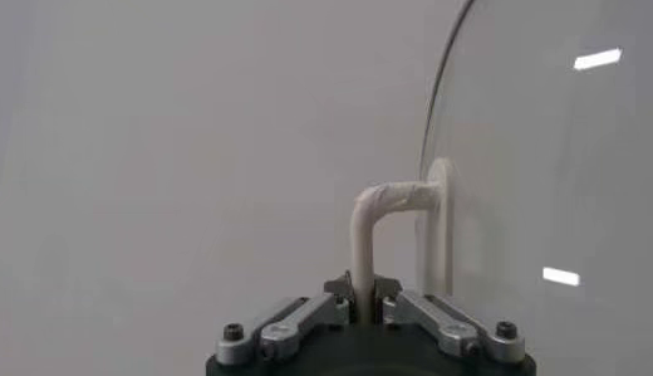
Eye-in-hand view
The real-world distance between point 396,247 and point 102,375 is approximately 19.9 in.
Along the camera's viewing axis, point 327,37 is 22.7 in out.
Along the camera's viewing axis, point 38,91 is 27.7 in out.
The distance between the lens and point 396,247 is 22.2 in.
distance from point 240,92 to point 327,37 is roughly 5.9 in
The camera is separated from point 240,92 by 24.0 in.
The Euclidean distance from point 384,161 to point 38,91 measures 23.6 in.
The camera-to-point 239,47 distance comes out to 24.1 in.
